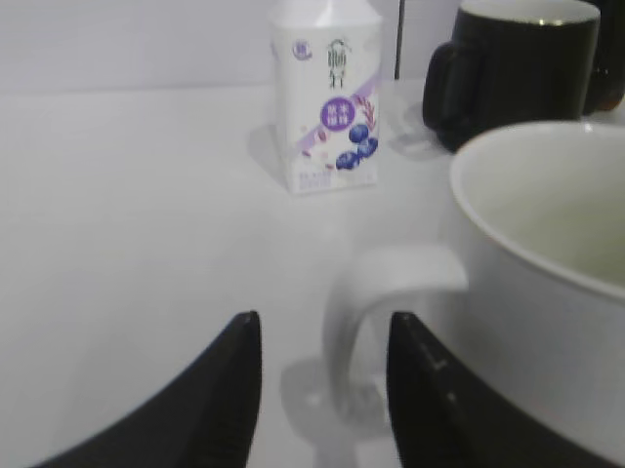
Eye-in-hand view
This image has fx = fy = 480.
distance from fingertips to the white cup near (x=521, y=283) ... 5.0 centimeters
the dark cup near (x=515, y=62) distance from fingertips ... 22.5 centimeters
